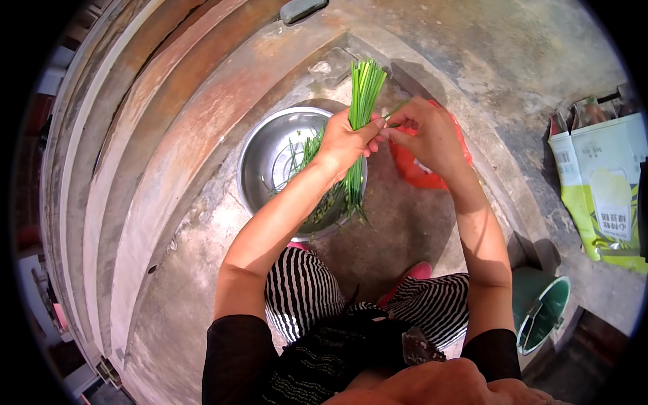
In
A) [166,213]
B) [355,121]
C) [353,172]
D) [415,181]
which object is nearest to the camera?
[355,121]

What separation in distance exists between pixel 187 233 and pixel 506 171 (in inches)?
47.51

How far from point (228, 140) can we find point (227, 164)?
111mm

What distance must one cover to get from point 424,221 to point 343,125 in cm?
49.2

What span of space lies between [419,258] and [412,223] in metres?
0.128

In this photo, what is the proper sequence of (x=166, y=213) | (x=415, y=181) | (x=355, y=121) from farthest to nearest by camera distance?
(x=166, y=213), (x=415, y=181), (x=355, y=121)

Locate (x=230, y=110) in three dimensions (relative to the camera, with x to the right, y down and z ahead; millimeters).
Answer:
(-299, -292, 576)

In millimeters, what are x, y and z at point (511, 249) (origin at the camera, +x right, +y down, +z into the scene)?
(746, 181, 570)

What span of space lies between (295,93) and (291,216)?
0.547 metres

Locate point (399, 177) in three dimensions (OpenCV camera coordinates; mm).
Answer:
(235, -81, 626)

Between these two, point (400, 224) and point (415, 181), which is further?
point (400, 224)

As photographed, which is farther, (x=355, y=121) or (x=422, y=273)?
(x=422, y=273)

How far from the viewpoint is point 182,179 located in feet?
1.969

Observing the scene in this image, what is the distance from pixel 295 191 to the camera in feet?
0.878

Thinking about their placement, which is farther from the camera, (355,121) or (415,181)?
(415,181)

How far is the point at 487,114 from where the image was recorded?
459 millimetres

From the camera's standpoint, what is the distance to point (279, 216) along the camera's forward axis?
0.890 feet

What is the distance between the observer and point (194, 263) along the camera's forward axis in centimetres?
73.9

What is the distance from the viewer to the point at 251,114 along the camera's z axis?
1.965 feet

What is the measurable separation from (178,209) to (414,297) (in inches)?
31.69

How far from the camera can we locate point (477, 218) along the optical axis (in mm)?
217

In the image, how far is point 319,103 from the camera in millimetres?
642

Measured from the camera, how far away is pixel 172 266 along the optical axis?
75.8cm
